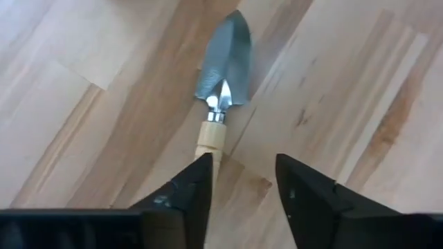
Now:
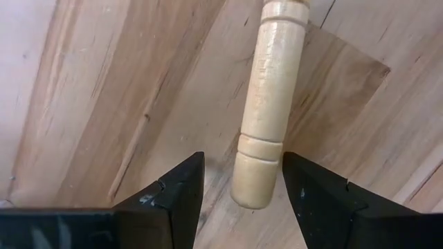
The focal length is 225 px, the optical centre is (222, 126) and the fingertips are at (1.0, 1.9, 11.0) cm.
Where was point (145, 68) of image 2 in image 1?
[115, 173]
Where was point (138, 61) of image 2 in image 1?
[110, 169]
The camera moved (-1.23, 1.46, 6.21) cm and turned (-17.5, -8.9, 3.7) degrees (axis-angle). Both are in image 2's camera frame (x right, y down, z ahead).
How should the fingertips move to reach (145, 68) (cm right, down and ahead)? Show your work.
Match in image 1: (115, 173)
Lens distortion: small
With the camera's turn undone = (115, 173) rotated by (17.5, 8.9, -3.7) degrees = (158, 108)
Disparity in y = 108 - 68 = 40 px
Pixels from centre = 108 - 126 = -18 px
Depth = (focal length * move down - pixels from centre * move ahead) / disparity = (225 * 1.46 - (-18) * 6.21) / 40 = (328.5 - (-111.78)) / 40 = 440.28 / 40 = 11.0 cm
Right of the camera = (x - centre x) * depth / focal length = (145 - 222) * 11.0 / 225 = -3.8 cm
Down from the camera = (y - centre y) * depth / focal length = (68 - 126) * 11.0 / 225 = -2.8 cm
Offset = (right, down, depth) - fingertips = (-3.8, -2.8, 11.0) - (1.0, 1.9, 11.0) = (-4.8, -4.7, 0.0) cm
Would closing now pinch that exact spot? no
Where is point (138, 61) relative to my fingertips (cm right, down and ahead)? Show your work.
Match in image 1: (110, 169)
Lens distortion: small
With the camera's turn undone = (110, 169) rotated by (17.5, 8.9, -3.7) degrees = (153, 105)
Disparity in y = 105 - 61 = 44 px
Pixels from centre = 105 - 126 = -21 px
Depth = (focal length * move down - pixels from centre * move ahead) / disparity = (225 * 1.46 - (-21) * 6.21) / 44 = (328.5 - (-130.41)) / 44 = 458.91 / 44 = 10.4 cm
Right of the camera = (x - centre x) * depth / focal length = (138 - 222) * 10.4 / 225 = -3.9 cm
Down from the camera = (y - centre y) * depth / focal length = (61 - 126) * 10.4 / 225 = -3.0 cm
Offset = (right, down, depth) - fingertips = (-3.9, -3.0, 10.4) - (1.0, 1.9, 11.0) = (-4.9, -4.9, -0.6) cm
Would closing now pinch that exact spot? no
